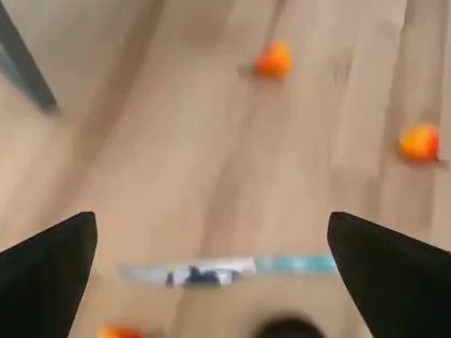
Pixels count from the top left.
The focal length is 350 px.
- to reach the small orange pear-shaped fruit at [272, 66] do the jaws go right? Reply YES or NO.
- YES
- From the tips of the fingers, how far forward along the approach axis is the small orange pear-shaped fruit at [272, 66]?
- about 25.8 cm
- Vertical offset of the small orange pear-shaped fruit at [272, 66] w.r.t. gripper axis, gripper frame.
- up by 3.5 cm
